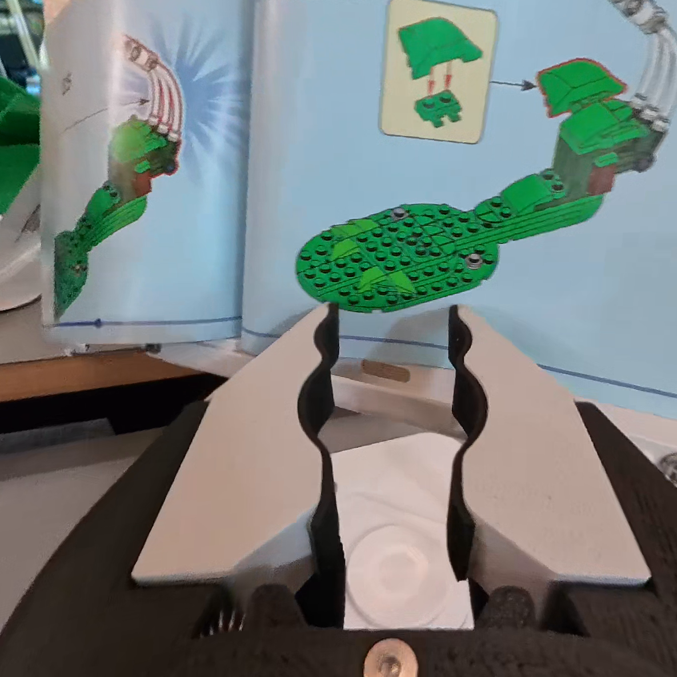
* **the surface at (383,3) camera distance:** 126 millimeters.
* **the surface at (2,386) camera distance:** 372 millimeters.
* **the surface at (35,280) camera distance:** 497 millimeters.
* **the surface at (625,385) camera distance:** 121 millimeters.
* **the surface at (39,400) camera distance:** 410 millimeters.
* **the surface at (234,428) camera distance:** 91 millimeters.
